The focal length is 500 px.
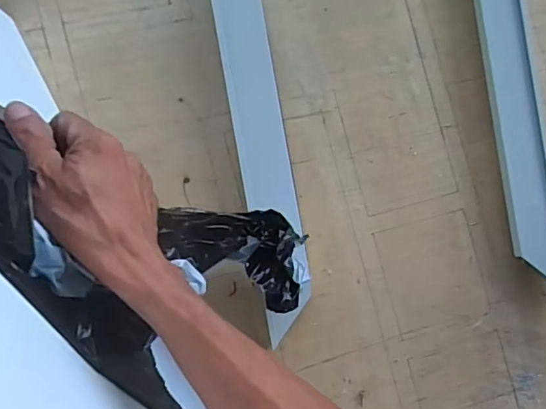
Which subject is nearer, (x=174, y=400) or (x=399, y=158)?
(x=174, y=400)

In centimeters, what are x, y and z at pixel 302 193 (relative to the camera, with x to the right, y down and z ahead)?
(3.2, -1.1, 51.4)

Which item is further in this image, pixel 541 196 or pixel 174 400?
pixel 541 196

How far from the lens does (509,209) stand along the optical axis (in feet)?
1.606

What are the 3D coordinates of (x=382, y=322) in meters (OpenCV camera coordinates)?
(0.113, 0.121, 0.498)

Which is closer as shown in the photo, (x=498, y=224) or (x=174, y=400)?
(x=174, y=400)

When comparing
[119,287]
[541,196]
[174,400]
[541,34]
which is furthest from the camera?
[541,34]

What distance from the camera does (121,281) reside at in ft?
1.031

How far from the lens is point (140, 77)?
535mm

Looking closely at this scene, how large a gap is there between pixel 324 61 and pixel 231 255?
0.229 m

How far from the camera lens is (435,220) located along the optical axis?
511 mm

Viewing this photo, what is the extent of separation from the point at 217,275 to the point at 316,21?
0.920 ft

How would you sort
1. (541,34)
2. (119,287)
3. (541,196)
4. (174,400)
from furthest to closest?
(541,34), (541,196), (174,400), (119,287)

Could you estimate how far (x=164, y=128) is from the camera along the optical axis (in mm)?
528

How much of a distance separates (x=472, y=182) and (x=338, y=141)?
148 mm

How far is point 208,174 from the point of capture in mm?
520

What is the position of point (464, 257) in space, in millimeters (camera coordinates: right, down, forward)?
(203, 56, 506)

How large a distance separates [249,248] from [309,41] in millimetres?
233

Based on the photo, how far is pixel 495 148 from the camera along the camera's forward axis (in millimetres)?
508

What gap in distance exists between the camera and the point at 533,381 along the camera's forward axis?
486 millimetres

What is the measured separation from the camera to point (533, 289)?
0.499 metres

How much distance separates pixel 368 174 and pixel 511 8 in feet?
0.745

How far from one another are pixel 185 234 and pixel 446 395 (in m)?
0.306
